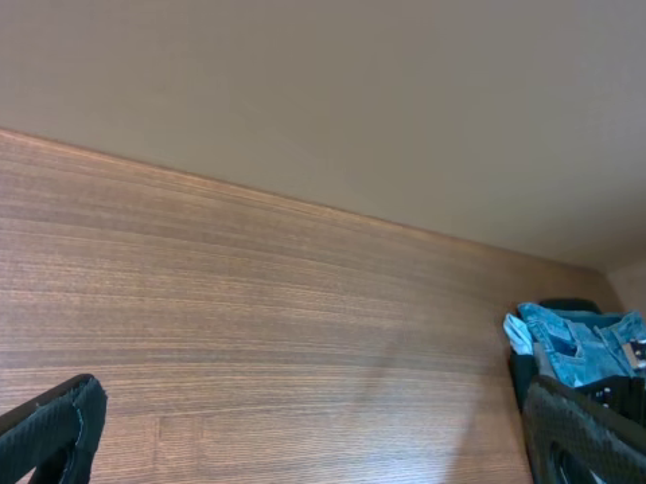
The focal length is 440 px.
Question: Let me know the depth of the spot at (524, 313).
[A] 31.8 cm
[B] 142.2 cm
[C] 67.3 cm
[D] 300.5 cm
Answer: C

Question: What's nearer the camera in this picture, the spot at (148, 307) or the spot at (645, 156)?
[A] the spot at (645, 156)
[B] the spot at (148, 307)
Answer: B

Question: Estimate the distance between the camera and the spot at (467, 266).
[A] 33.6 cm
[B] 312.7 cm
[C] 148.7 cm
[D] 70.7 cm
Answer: D

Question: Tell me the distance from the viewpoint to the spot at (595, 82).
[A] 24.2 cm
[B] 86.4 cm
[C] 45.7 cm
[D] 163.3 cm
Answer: C

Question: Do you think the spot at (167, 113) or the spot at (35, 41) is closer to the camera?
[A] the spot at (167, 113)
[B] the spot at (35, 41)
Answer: B

